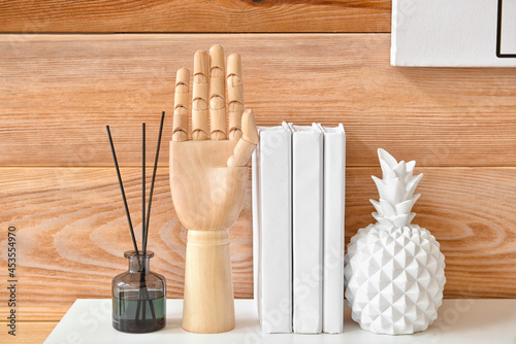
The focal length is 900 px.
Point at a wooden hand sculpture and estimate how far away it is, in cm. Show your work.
Location: (210, 183)
Opposite edges: (205, 332), (214, 45)
Apparent span = sqrt((214 - 205)^2 + (332 - 45)^2) = 287 px
Actual span ≈ 29.4 cm
Depth = focal length * actual span / apparent span = 900 * 29.4 / 287 = 92.2 cm
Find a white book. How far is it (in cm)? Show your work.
Location: (308, 227)
Opposite edges: (308, 128), (308, 332)
Apparent span = 332 - 128 = 204 px
Actual span ≈ 20.9 cm
Depth = focal length * actual span / apparent span = 900 * 20.9 / 204 = 92.2 cm
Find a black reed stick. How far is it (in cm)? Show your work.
Location: (153, 181)
Opposite edges: (143, 253), (163, 111)
Apparent span = sqrt((163 - 143)^2 + (253 - 111)^2) = 143 px
Actual span ≈ 15.1 cm
Depth = focal length * actual span / apparent span = 900 * 15.1 / 143 = 95.0 cm
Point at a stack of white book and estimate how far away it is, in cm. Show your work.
Location: (298, 228)
Opposite edges: (298, 127), (300, 333)
Apparent span = sqrt((300 - 298)^2 + (333 - 127)^2) = 206 px
Actual span ≈ 21.2 cm
Depth = focal length * actual span / apparent span = 900 * 21.2 / 206 = 92.6 cm
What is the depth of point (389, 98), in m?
1.03
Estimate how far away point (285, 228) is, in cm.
92.4
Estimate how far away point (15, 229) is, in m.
1.04
